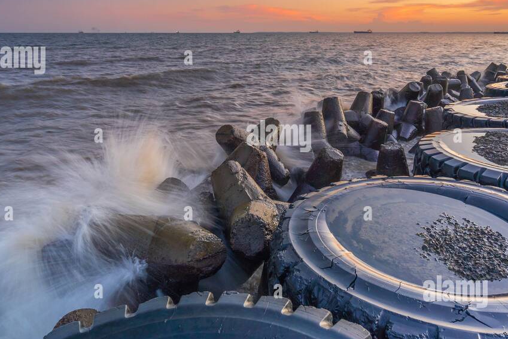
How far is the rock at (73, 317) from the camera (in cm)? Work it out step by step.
Opposite edges: (53, 328), (97, 311)
Real span ≈ 32.6 cm
Apparent span = √((97 - 53)² + (328 - 311)²) = 47 px
Focal length ≈ 370 px
Depth = focal length × real span / apparent span = 370 × 32.6 / 47 = 256.6 cm
